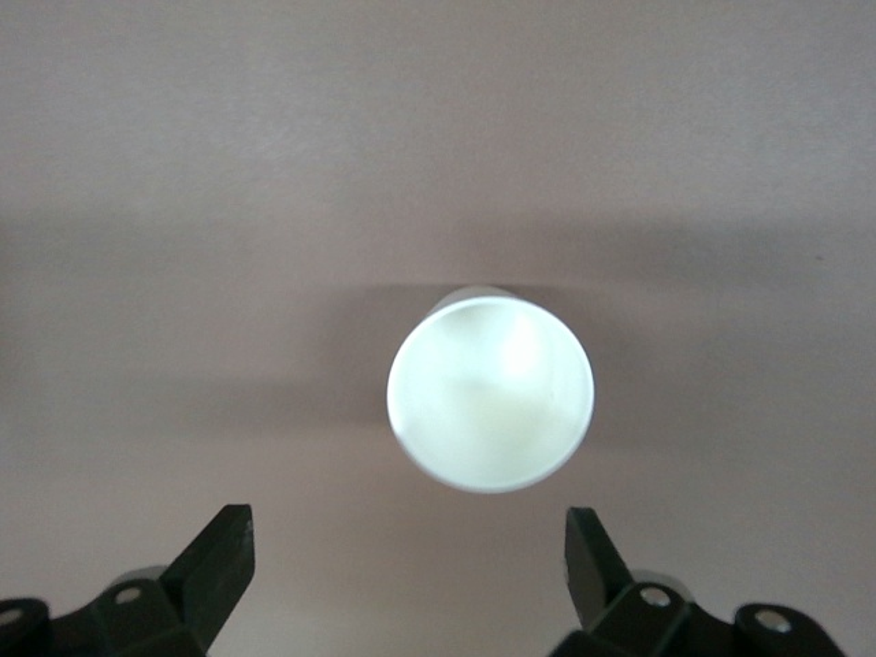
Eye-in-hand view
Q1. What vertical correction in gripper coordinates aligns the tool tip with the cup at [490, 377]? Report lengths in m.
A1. up 0.030 m

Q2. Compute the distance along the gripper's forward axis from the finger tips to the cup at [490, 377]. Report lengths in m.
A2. approximately 0.116 m

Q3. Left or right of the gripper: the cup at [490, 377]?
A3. right

